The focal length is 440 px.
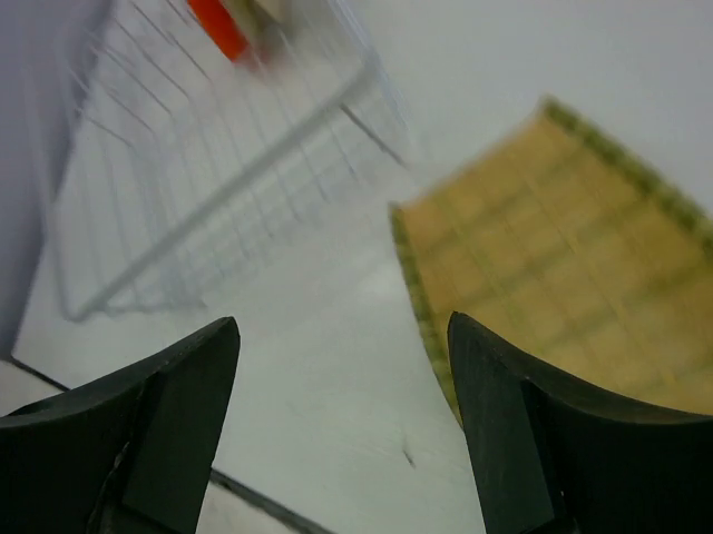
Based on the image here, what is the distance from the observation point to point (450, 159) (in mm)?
326

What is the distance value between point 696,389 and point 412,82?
281 millimetres

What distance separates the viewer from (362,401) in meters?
0.325

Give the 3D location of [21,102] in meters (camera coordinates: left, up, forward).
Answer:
(0.445, 0.221, 0.575)

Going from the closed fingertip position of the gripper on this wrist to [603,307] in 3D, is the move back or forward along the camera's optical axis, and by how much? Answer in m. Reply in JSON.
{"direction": "forward", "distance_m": 0.104}

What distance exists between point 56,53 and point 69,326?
38.0cm

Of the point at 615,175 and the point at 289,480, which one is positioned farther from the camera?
the point at 289,480

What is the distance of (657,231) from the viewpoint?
0.235 meters

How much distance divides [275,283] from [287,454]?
0.141 meters

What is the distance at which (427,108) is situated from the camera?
13.51 inches

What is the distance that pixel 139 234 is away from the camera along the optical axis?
49.1 centimetres

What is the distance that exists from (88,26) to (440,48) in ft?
1.848

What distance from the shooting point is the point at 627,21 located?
0.283m

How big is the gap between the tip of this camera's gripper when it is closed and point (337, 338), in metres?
0.199

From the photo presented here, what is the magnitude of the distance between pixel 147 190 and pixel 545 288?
1.427 feet

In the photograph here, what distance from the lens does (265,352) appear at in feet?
1.234

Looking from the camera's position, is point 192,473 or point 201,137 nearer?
point 192,473

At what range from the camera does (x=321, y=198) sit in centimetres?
37.6

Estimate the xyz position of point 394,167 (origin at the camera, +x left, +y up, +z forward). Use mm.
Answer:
(-29, 81, 348)

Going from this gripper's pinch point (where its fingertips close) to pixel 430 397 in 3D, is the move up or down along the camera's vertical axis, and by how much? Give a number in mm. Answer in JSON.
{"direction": "down", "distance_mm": 68}

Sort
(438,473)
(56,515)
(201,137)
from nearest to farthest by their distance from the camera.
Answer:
(56,515)
(438,473)
(201,137)

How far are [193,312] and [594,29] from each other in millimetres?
402

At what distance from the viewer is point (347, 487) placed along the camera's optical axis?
1.044 feet

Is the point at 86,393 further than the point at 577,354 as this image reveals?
No

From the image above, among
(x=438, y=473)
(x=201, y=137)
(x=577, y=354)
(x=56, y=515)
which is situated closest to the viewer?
(x=56, y=515)

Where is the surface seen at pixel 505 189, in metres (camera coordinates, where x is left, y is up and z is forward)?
(-0.094, 0.052, 0.282)

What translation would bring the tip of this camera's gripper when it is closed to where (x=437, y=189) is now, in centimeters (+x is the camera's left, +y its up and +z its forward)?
(-5.9, 7.5, 15.4)
